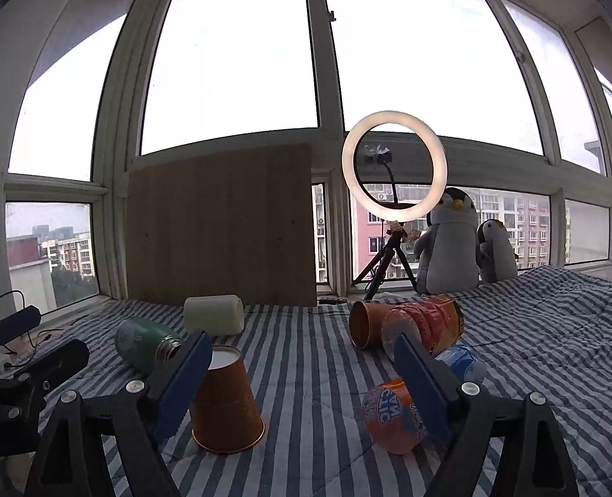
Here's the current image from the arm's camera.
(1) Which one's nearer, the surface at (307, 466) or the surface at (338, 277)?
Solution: surface at (307, 466)
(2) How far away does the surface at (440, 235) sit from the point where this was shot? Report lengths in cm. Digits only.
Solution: 61.6
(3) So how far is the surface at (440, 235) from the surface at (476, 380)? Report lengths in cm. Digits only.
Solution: 49.6
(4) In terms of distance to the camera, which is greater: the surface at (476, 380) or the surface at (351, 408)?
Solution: surface at (351, 408)
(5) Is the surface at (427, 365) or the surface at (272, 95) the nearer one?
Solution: surface at (427, 365)
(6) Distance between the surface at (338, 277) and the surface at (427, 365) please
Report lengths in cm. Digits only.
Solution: 60.9
